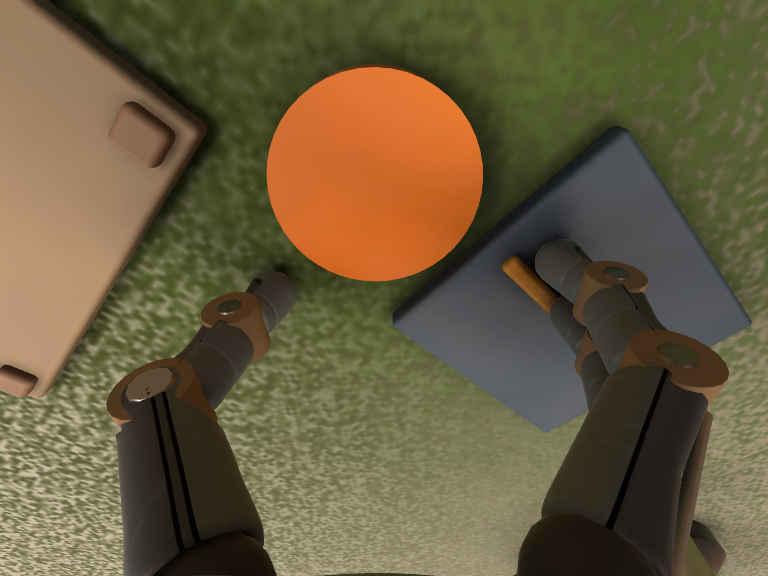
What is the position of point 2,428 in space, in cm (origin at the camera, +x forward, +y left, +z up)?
(17.0, 18.0, -6.6)

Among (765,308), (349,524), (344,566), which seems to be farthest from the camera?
(344,566)

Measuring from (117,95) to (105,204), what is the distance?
0.031 meters

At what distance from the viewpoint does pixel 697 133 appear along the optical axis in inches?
3.99

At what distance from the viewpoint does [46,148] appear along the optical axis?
0.092 m

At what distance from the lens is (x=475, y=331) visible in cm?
13.1

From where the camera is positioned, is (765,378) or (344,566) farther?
(344,566)

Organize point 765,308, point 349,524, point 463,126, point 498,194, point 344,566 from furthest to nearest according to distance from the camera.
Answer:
point 344,566 > point 349,524 > point 765,308 > point 498,194 > point 463,126

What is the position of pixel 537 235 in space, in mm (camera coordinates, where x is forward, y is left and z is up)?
(109, -47, 16)

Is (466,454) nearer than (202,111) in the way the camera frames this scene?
No

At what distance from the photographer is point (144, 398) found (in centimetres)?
7.2

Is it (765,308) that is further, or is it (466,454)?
(466,454)

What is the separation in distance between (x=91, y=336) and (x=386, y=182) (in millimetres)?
131

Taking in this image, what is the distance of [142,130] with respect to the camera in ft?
0.284

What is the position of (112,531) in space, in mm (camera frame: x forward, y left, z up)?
(232, 175, -157)

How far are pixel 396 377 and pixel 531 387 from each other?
2.21 inches

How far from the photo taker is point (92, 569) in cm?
26.6

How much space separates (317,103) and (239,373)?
69 mm

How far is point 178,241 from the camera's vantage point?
0.383ft

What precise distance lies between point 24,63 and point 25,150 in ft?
0.071

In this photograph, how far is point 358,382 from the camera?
0.157m

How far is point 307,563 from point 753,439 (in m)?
0.292

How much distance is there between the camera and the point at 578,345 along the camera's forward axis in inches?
4.10
